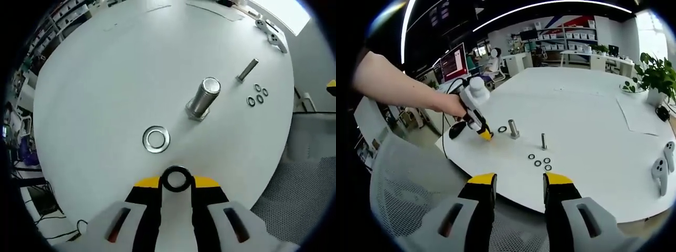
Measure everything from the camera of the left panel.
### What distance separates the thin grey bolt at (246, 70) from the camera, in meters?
The thin grey bolt at (246, 70) sits 0.138 meters from the camera.

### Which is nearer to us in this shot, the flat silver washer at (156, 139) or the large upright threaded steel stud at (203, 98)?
Of the flat silver washer at (156, 139) and the large upright threaded steel stud at (203, 98), the shallower in depth is the large upright threaded steel stud.

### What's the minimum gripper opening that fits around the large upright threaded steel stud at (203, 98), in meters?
The real width of the large upright threaded steel stud at (203, 98) is roughly 0.018 meters.

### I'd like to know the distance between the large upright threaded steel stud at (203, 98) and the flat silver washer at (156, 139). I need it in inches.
The real-world distance between the large upright threaded steel stud at (203, 98) and the flat silver washer at (156, 139) is approximately 3.2 inches.

